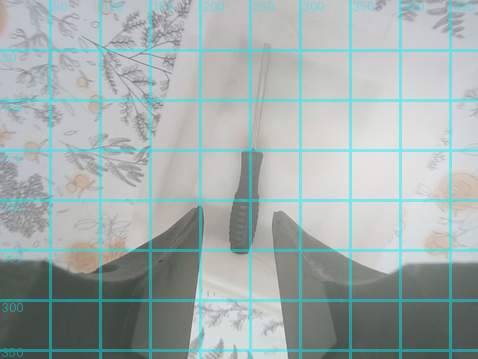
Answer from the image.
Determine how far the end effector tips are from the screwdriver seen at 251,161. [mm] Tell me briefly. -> Roughly 61 millimeters.
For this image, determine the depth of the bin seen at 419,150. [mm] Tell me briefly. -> Approximately 199 millimeters.
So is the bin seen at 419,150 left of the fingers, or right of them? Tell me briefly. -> Hmm, right.
